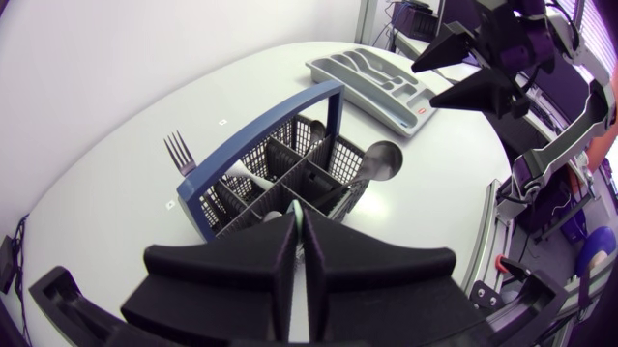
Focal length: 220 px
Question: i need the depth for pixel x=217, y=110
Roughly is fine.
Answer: About 0.51 m.

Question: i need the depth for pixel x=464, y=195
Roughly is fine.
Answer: About 0.41 m.

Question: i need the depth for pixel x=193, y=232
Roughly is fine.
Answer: About 0.32 m.

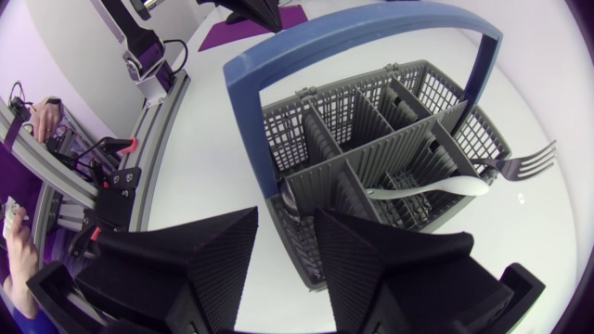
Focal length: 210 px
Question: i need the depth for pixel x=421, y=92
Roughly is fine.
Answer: About 0.22 m.

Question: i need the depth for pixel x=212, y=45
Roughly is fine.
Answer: About 0.56 m.

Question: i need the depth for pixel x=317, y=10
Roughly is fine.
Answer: About 0.60 m.

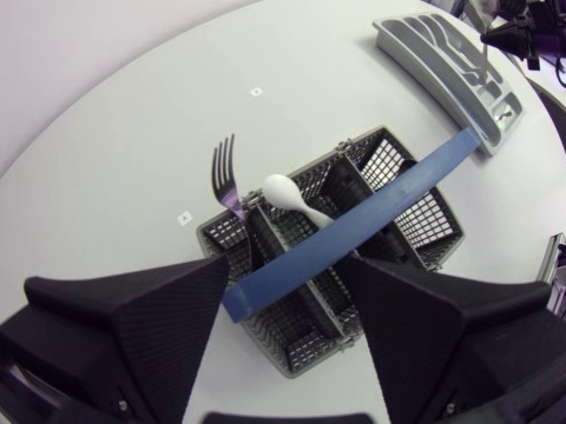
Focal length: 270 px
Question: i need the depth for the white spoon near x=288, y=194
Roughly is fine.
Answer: About 0.23 m.

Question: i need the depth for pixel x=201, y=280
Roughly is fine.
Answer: About 0.08 m.

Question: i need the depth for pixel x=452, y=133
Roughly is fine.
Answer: About 0.41 m.

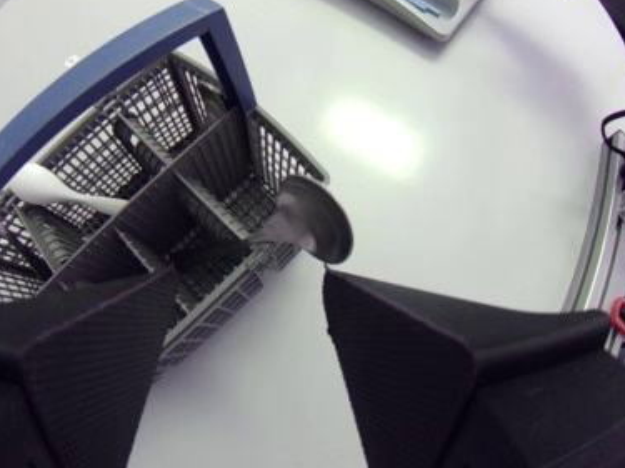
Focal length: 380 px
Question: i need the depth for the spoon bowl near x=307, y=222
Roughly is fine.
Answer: About 0.15 m.

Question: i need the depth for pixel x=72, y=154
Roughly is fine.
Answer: About 0.21 m.

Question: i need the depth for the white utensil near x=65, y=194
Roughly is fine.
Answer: About 0.20 m.

